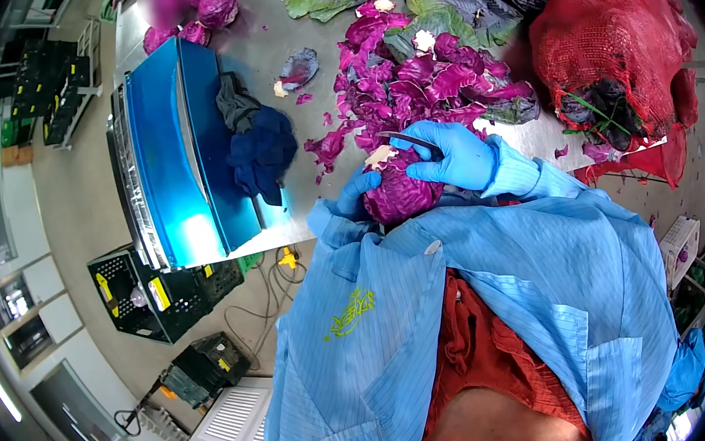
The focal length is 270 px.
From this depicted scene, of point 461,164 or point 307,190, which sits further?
point 307,190

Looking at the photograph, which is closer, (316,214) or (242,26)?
(316,214)

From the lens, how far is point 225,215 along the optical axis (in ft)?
1.667

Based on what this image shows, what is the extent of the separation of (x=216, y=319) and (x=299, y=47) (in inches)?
72.10

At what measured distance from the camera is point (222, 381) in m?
1.452

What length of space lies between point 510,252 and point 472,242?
3.8 centimetres

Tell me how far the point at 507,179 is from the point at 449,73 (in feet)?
0.907

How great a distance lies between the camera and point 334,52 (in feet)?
1.568

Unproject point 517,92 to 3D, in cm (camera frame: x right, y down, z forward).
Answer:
(34.1, -26.1, 42.1)

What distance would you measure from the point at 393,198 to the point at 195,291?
3.027ft

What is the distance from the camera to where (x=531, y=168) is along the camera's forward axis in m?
0.256

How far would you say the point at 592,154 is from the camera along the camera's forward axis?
413mm

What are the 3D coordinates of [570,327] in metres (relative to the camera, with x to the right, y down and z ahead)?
(0.139, 0.069, 0.115)

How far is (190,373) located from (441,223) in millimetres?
1842

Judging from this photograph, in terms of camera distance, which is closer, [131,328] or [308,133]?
[308,133]

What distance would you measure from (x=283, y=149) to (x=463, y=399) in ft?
1.689

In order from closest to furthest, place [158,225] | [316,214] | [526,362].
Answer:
1. [526,362]
2. [316,214]
3. [158,225]

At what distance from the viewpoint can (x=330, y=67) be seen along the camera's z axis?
0.492 meters

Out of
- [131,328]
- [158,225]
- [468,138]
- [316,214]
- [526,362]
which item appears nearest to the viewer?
[526,362]

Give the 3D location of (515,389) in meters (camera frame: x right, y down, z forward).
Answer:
(0.109, 0.112, 0.124)

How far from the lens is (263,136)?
0.494m

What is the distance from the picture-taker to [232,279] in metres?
1.124

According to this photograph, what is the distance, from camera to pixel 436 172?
0.287 metres
